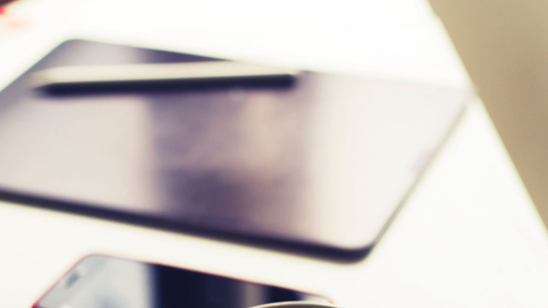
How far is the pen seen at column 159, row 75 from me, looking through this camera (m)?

~0.810m

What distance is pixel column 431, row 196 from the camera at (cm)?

~70.0cm

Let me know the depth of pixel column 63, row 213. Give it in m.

~0.658m

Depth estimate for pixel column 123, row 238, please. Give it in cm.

~64.0cm

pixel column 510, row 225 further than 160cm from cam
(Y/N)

N

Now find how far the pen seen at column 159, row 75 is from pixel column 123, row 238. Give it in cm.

~20.7cm

